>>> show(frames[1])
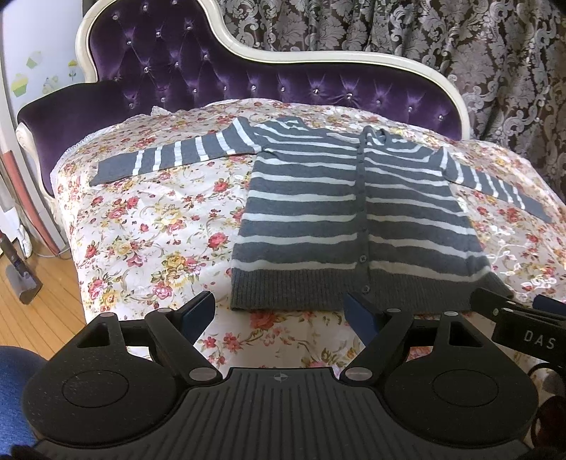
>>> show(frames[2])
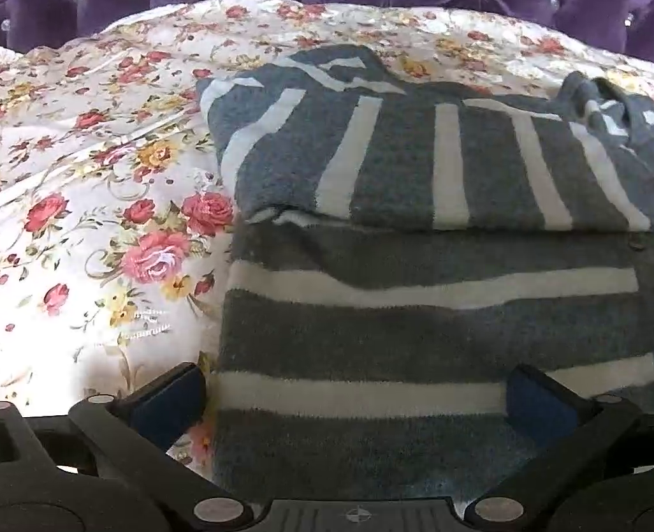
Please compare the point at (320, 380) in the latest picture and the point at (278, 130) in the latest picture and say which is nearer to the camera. the point at (320, 380) in the latest picture
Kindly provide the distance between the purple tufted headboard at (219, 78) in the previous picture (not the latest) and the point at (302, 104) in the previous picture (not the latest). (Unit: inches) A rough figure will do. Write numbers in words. eleven inches
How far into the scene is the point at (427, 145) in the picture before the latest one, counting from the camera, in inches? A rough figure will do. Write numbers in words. twenty-one inches
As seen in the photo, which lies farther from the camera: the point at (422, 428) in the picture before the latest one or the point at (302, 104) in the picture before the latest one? the point at (302, 104) in the picture before the latest one
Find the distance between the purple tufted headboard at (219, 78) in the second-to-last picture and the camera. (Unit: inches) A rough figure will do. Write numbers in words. twenty-seven inches
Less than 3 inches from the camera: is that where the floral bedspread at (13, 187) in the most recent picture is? no
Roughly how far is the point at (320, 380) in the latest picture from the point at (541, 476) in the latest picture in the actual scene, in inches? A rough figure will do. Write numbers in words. three inches
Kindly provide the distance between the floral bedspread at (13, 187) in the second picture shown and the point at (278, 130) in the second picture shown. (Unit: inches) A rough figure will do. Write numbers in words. six inches
